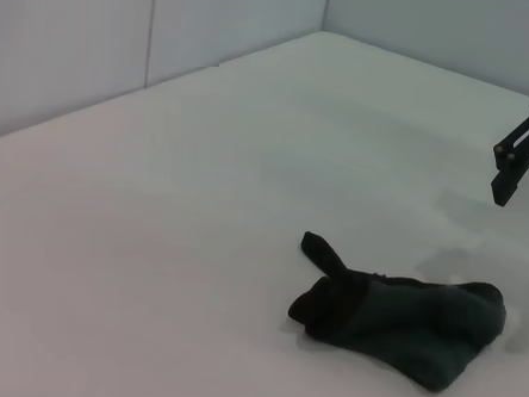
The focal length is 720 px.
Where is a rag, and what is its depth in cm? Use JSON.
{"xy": [396, 316], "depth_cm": 43.2}
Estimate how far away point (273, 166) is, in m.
0.619
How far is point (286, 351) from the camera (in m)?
0.415
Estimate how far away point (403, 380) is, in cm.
41.4
